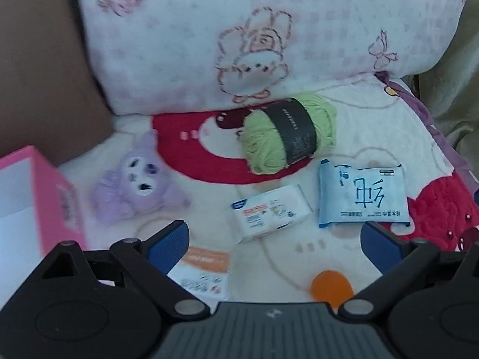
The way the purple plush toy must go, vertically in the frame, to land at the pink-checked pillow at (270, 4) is up.
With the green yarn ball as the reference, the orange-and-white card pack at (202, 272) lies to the left in the picture.
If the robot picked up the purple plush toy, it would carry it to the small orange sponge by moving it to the right in the frame.
